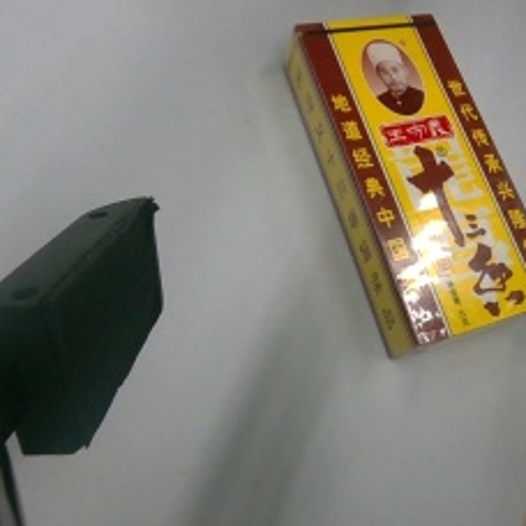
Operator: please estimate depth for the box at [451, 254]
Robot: 0.159 meters
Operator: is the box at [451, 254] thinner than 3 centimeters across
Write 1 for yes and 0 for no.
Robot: 0
